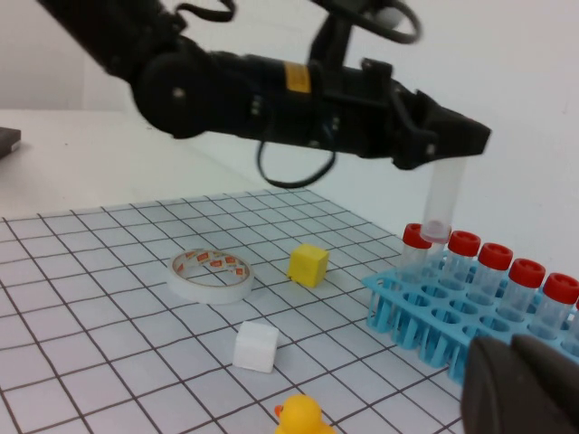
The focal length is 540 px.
### Give me the range from the camera to the tape roll. I need it in centimetres.
54.4 centimetres

### I'm about to grab the red-capped test tube at 495,258. How wide is it in centimetres?
2.4 centimetres

### Can you tell how far the red-capped test tube at 495,258 is from the camera in centimetres?
51.7 centimetres

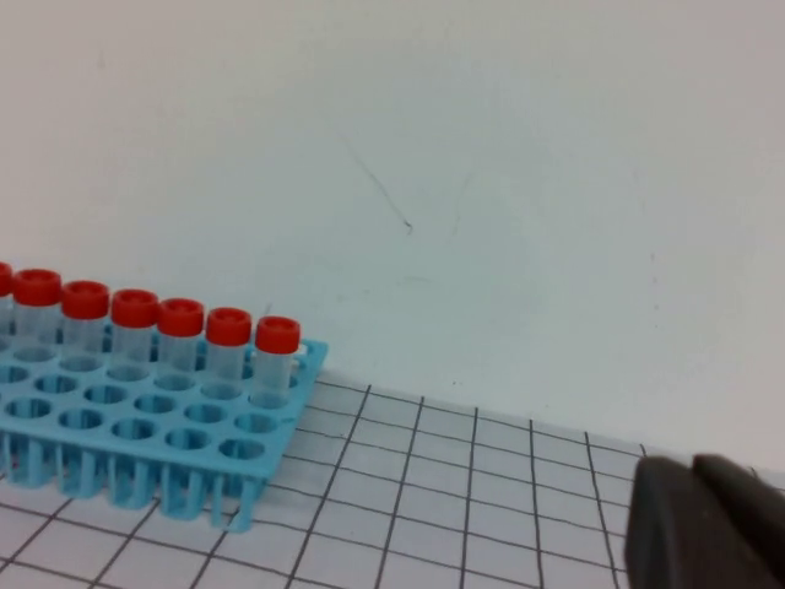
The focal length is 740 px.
### Give me the range from the camera to the red-capped test tube at 276,334. I need it in centimetres.
53.0 centimetres

